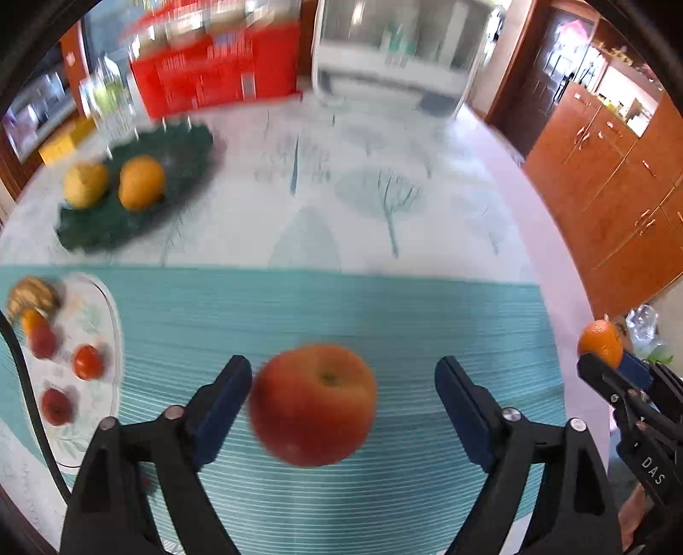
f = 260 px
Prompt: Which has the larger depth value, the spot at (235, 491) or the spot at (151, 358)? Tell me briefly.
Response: The spot at (151, 358) lies farther out.

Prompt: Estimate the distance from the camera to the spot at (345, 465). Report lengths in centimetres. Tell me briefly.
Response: I'd estimate 13.4 cm.

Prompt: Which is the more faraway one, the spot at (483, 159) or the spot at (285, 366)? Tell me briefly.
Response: The spot at (483, 159) sits farther back.

